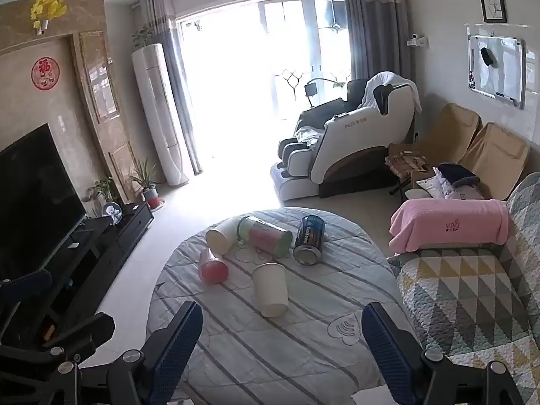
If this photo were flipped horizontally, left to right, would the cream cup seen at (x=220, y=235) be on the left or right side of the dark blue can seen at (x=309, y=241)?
right
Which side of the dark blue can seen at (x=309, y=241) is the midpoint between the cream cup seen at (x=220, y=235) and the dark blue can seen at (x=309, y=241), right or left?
left
